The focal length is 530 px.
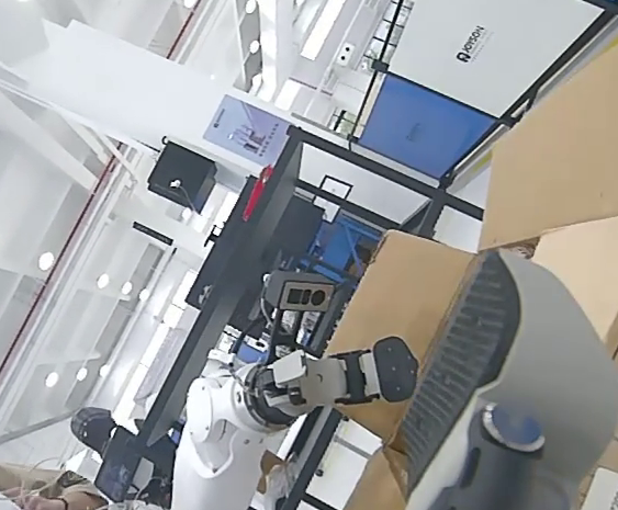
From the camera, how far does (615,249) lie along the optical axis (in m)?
0.326

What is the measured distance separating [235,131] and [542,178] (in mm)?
3173

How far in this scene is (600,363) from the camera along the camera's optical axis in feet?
0.282

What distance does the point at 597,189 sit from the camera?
0.354 m

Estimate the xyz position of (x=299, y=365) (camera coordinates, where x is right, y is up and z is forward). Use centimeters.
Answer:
(-1.2, -10.3, 49.0)

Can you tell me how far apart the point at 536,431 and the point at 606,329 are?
0.256m

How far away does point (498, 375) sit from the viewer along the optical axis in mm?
83

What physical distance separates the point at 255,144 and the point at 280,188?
2382 millimetres

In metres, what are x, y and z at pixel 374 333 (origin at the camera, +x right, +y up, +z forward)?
(0.071, -0.095, 0.636)

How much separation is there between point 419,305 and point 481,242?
96 millimetres

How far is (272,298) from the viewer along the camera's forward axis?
56.0cm

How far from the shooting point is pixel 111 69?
10.969ft

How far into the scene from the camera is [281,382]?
49.3cm

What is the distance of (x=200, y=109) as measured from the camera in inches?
133.10

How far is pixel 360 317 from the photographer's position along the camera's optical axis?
0.652 meters

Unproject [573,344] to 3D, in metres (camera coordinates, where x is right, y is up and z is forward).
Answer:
(0.039, -0.014, 0.086)
